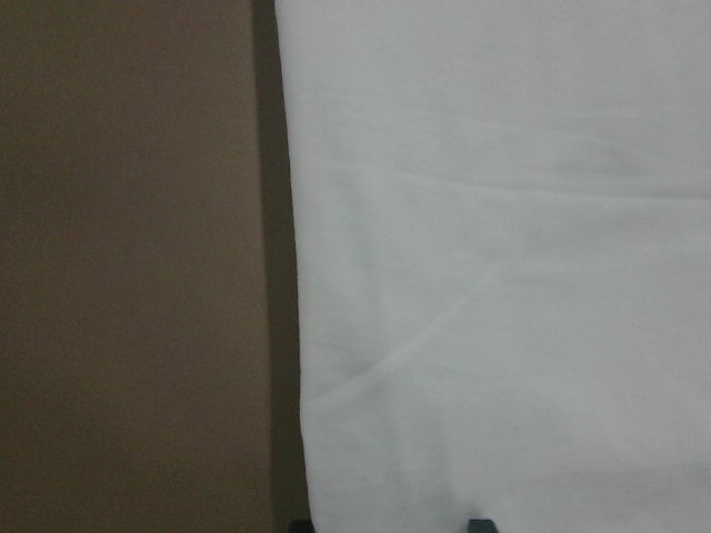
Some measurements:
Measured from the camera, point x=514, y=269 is 177 mm away.
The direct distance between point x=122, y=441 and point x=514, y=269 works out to 134 mm.
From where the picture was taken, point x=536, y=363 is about 173 mm away.
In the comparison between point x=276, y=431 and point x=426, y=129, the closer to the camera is point x=276, y=431.
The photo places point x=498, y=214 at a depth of 180 mm.
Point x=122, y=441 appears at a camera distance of 147 mm.
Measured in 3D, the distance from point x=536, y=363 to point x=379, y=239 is 67 mm.
